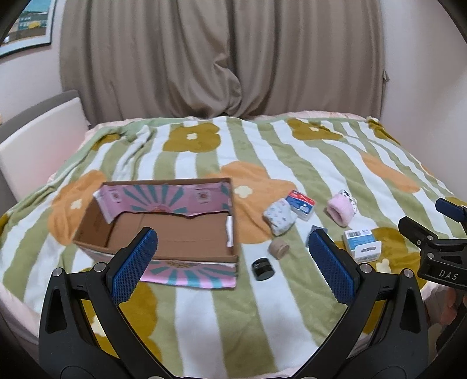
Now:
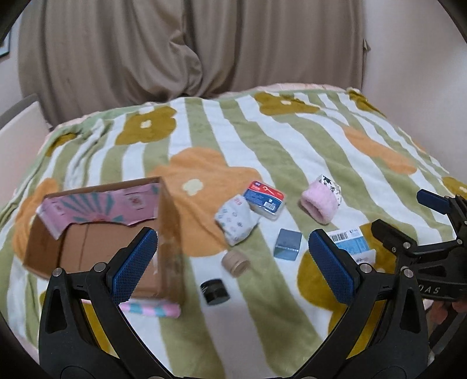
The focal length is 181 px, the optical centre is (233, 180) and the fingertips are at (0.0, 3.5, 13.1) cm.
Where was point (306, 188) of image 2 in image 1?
[330, 198]
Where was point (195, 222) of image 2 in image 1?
[247, 217]
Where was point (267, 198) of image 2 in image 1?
[302, 203]
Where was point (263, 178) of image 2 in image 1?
[298, 189]
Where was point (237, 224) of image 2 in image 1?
[282, 219]
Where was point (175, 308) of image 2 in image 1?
[232, 280]
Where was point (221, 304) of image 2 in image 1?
[266, 280]
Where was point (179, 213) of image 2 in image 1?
[234, 210]
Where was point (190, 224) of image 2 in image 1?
[242, 219]
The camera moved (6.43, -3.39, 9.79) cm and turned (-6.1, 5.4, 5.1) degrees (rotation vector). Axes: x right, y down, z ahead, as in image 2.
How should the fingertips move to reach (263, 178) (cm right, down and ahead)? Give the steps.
In image 1: (298, 189)
Lens distortion: too large to triangulate
Depth by eye ≈ 36.2 cm
Right of the camera = (x - centre x) · depth / focal length = (263 - 233) · 36.2 / 181 = 6.0 cm
Down from the camera = (y - centre y) · depth / focal length = (178 - 180) · 36.2 / 181 = -0.4 cm
From the fingertips = (right, down, depth) - fingertips = (6.0, -0.4, 36.2) - (0.0, 3.5, 13.1) = (6.0, -3.9, 23.1) cm
Between the fingers? no
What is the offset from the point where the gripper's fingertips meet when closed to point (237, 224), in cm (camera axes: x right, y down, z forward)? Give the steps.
In image 1: (282, 219)
Lens distortion: small
With the camera's turn undone = (282, 219) rotated by (6.1, -5.4, -5.1) degrees = (266, 195)
Parallax in x = 266 - 237 = 29 px
Pixels from centre = 266 - 233 = 33 px
Depth = (focal length · move right - pixels from centre · move ahead) / parallax = (181 · 6.43 - 33 · 9.79) / 29 = (1163.83 - 323.07) / 29 = 840.76 / 29 = 29.0 cm
Right of the camera ≈ 0.7 cm
Down from the camera ≈ 7.2 cm
From the fingertips = (right, down, depth) - fingertips = (0.7, 7.2, 29.0) - (0.0, 3.5, 13.1) = (0.7, 3.7, 15.9) cm
Between the fingers? no
